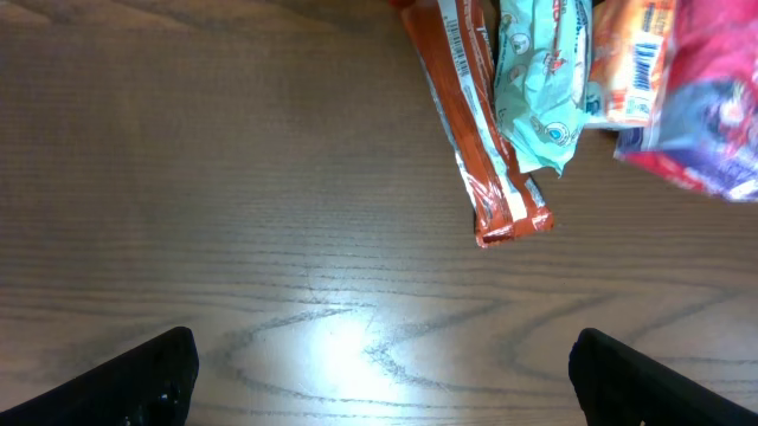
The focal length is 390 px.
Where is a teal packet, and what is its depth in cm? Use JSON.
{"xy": [539, 82], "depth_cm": 21.1}
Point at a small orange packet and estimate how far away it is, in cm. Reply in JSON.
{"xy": [635, 59], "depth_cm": 20.1}
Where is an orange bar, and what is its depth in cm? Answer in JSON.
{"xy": [481, 130], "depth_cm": 22.8}
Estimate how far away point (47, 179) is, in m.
0.229
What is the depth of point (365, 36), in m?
0.234
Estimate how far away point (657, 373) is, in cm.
6.8
